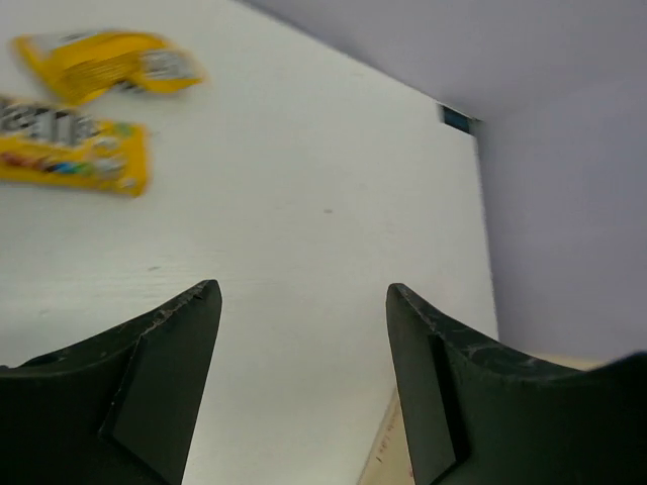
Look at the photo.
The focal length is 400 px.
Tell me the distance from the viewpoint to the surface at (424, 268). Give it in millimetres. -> about 601mm
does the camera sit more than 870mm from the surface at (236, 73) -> no
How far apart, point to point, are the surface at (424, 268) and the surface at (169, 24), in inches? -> about 17.8in
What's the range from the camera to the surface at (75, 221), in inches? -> about 12.2in
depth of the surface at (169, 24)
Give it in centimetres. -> about 39.2cm
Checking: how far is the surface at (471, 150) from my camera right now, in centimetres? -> about 77.1cm
